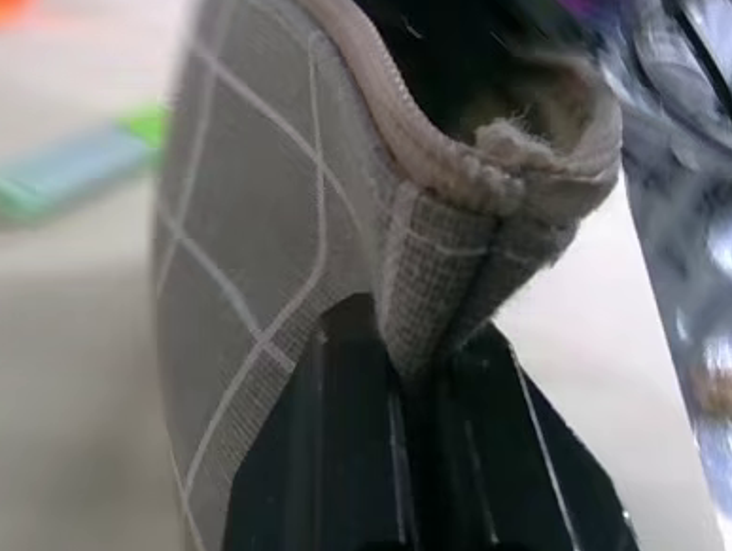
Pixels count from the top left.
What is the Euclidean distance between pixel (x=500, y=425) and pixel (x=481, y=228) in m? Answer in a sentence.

It comes to 0.017 m.

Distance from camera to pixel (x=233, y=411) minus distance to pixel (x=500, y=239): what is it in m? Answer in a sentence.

It's 0.054 m deeper.

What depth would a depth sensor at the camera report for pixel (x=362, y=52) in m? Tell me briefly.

Depth: 0.089 m.

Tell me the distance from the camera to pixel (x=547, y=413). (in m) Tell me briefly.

Depth: 0.068 m.

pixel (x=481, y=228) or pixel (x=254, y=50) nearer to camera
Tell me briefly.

pixel (x=481, y=228)

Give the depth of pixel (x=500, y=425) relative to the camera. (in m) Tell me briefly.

Approximately 0.066 m.

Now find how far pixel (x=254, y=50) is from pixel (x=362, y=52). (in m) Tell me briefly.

Just about 0.043 m.

